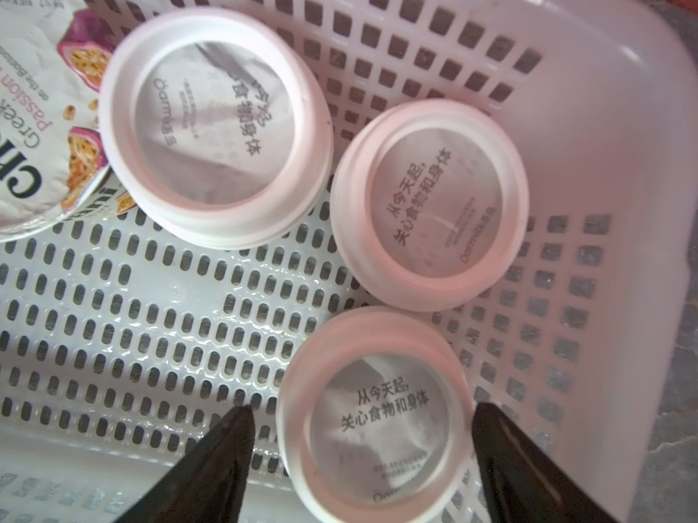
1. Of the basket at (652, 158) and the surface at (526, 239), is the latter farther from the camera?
Yes
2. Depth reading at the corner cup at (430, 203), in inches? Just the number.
4.1
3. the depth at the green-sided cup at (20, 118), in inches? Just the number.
4.3
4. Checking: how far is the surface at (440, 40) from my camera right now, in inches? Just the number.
3.8
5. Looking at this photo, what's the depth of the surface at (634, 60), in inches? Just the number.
3.2
